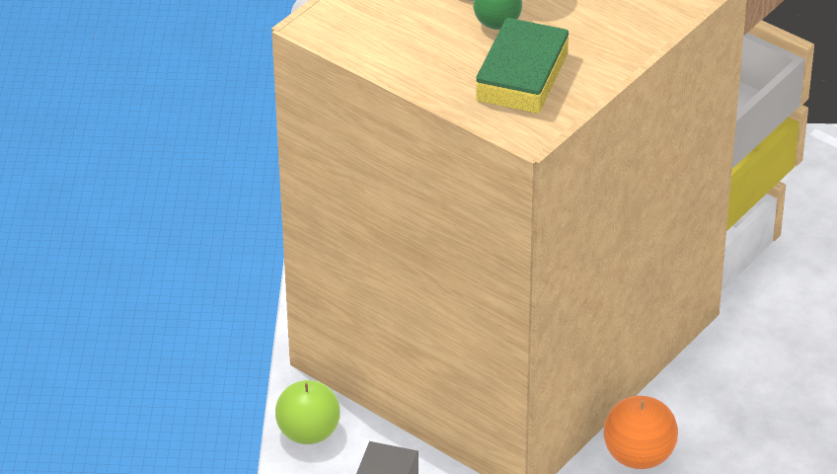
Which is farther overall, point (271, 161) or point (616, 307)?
point (271, 161)

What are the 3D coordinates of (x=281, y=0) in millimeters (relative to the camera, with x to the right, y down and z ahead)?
(-207, -358, 4327)

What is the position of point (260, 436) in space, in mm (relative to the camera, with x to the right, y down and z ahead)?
(-203, 256, 3657)

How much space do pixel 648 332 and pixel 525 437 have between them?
0.634ft

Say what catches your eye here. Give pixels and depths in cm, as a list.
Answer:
- sponge (522, 65): 247.5 cm

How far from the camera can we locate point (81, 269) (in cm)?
389.2

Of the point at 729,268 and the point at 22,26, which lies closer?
the point at 729,268

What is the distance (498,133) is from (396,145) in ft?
0.393

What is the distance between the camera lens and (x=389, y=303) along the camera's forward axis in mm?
2672

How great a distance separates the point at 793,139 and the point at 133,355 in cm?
118.9

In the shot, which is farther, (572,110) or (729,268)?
(729,268)

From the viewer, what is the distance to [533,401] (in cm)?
261.9

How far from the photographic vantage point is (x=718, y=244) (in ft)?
9.216

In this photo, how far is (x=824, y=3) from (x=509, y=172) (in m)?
0.918

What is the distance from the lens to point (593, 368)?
2696 mm

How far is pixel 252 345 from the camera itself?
3.781 metres

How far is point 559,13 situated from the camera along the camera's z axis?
2.574 m

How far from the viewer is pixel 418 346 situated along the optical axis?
267.9cm
